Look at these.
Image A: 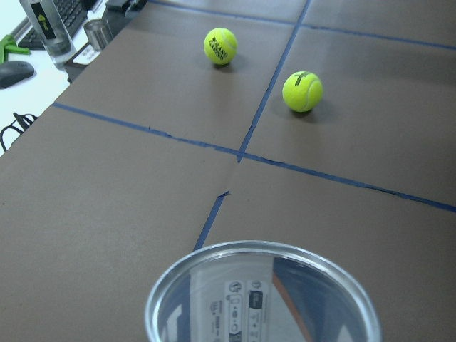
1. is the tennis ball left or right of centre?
Right.
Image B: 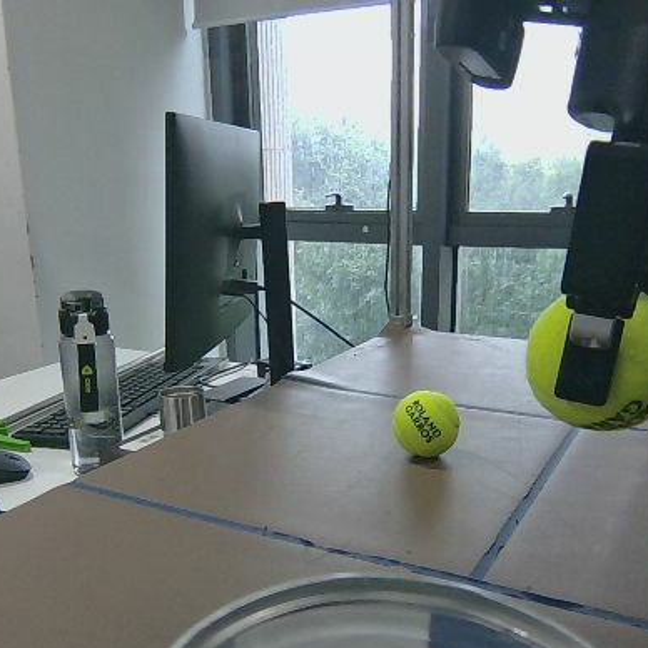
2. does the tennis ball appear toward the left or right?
Right.
